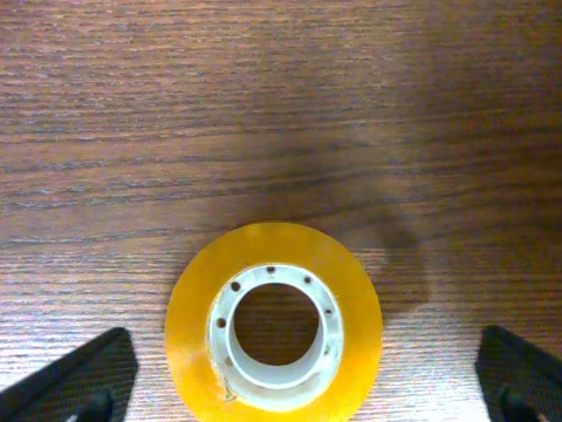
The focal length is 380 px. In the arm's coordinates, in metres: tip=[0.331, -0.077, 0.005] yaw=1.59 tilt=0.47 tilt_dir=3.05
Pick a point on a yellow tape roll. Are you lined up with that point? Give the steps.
Yellow tape roll: at (360, 334)
Where the gripper would land: (306, 337)
Error right in the picture ~ 0.013 m
Error up in the picture ~ 0.004 m
Picture right, in the arm's axes = (cos(yaw), sin(yaw)) = (cos(1.59), sin(1.59)) = (-0.019, 1.000)
Picture up, in the arm's axes = (-sin(yaw), cos(yaw)) = (-1.000, -0.019)
Move = error right * picture right + error up * picture up = 0.013 * (-0.019, 1.000) + 0.004 * (-1.000, -0.019) = (-0.004, 0.013) m
Goal = tip + move = (0.331, -0.077) + (-0.004, 0.013) = (0.327, -0.064) m
Distance to move = sqrt((-0.004)**2 + 0.013**2) = 0.014 m
Lined up (within 0.02 m)? 0.014 < 0.02, so yes
